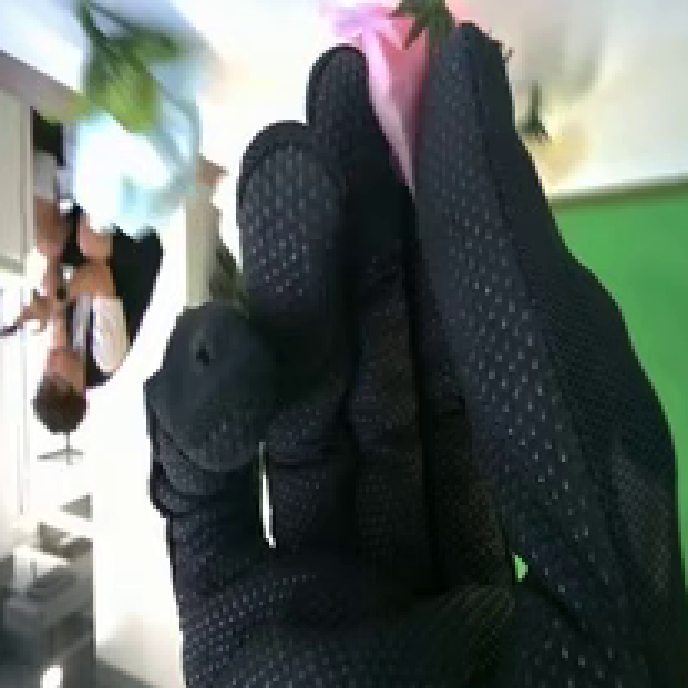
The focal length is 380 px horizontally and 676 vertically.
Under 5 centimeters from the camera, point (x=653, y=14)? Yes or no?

no

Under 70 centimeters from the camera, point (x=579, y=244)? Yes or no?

no

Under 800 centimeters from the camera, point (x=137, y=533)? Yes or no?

yes

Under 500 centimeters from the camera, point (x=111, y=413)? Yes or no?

yes

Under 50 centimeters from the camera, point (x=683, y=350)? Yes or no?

no

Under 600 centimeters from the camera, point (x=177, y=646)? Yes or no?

yes

